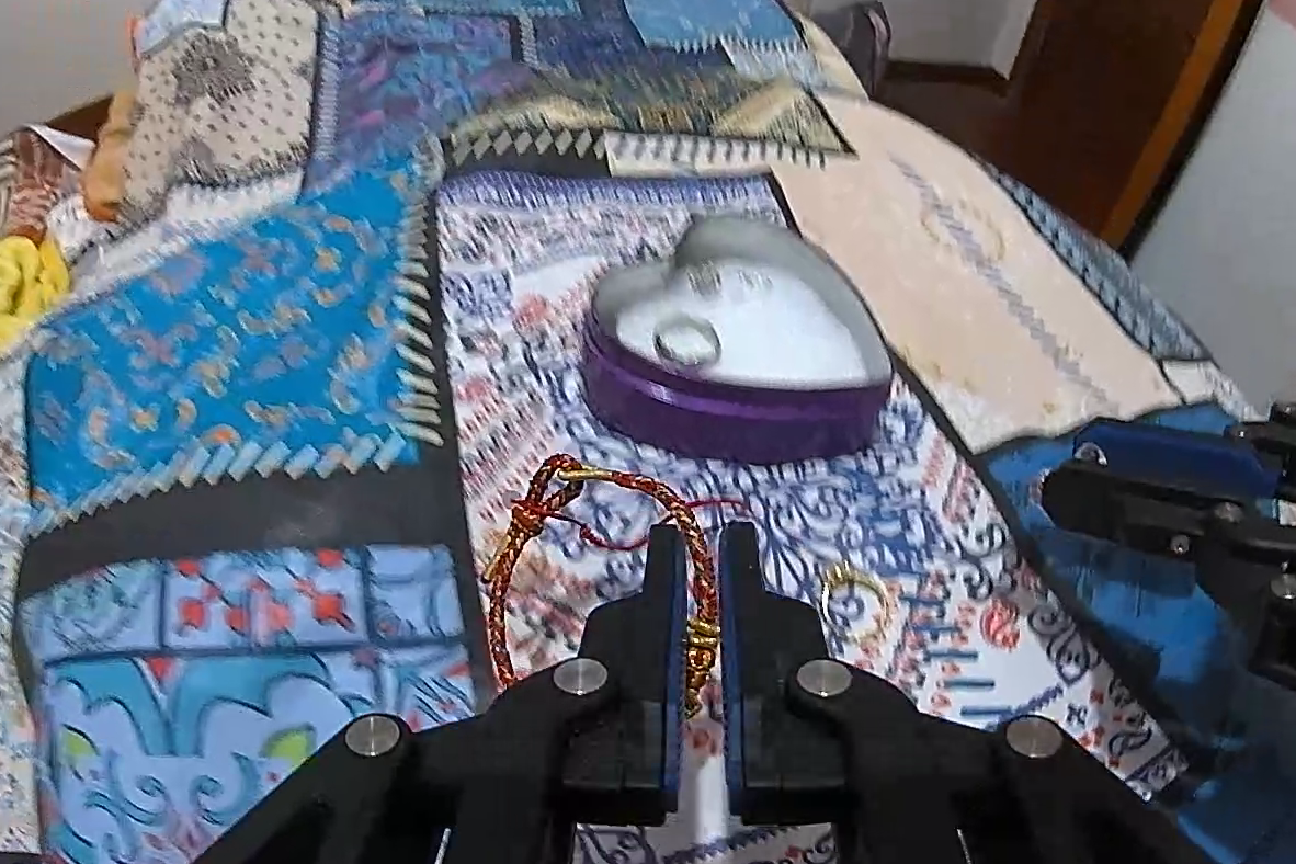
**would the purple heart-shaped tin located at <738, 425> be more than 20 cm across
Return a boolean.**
false

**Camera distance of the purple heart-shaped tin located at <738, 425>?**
roughly 202 mm

